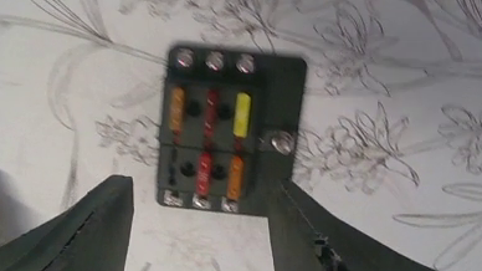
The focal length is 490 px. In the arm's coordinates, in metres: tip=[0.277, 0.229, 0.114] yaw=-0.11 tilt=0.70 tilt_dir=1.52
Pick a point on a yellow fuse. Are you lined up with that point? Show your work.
Yellow fuse: pixel (244, 101)
Going straight down, the gripper lands at: (206, 135)
Error right in the image ≈ 0.018 m
Error up in the image ≈ 0.017 m
Image right, in the arm's axes = (cos(yaw), sin(yaw)) = (cos(-0.11), sin(-0.11)) = (0.994, -0.110)
Image up, in the arm's axes = (-sin(yaw), cos(yaw)) = (0.110, 0.994)
Move = error right × image right + error up × image up = 0.018 × (0.994, -0.110) + 0.017 × (0.110, 0.994) = (0.020, 0.015) m
Target = tip + move = (0.277, 0.229) + (0.020, 0.015) = (0.297, 0.244) m
Distance to move = √(0.020² + 0.015²) = 0.025 m
Lined up (within 0.02 m)? 0.025 ≥ 0.02, so no
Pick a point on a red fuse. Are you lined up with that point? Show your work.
Red fuse: pixel (205, 160)
Going straight down, the gripper lands at: (206, 135)
Error right in the image ≈ 0.000 m
Error up in the image ≈ -0.012 m
Image right, in the arm's axes = (cos(yaw), sin(yaw)) = (cos(-0.11), sin(-0.11)) = (0.994, -0.110)
Image up, in the arm's axes = (-sin(yaw), cos(yaw)) = (0.110, 0.994)
Move = error right × image right + error up × image up = 0.000 × (0.994, -0.110) + (-0.012) × (0.110, 0.994) = (-0.001, -0.012) m
Target = tip + move = (0.277, 0.229) + (-0.001, -0.012) = (0.276, 0.217) m
Distance to move = √((-0.001)² + (-0.012)²) = 0.012 m
Lined up (within 0.02 m)? 0.012 < 0.02, so yes
